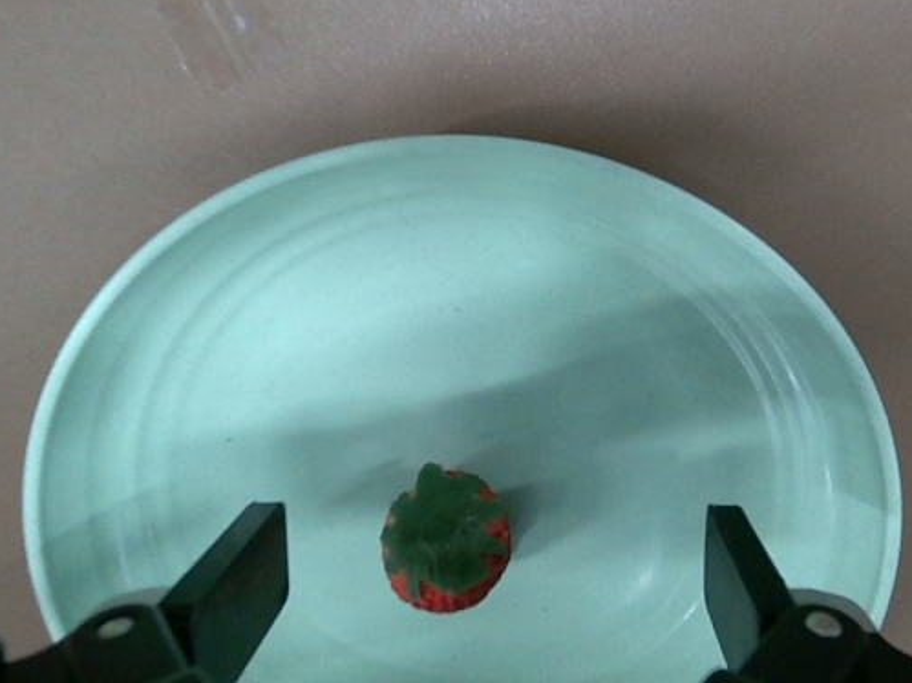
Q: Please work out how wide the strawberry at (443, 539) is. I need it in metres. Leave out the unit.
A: 0.029
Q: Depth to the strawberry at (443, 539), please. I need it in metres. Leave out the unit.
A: 0.157
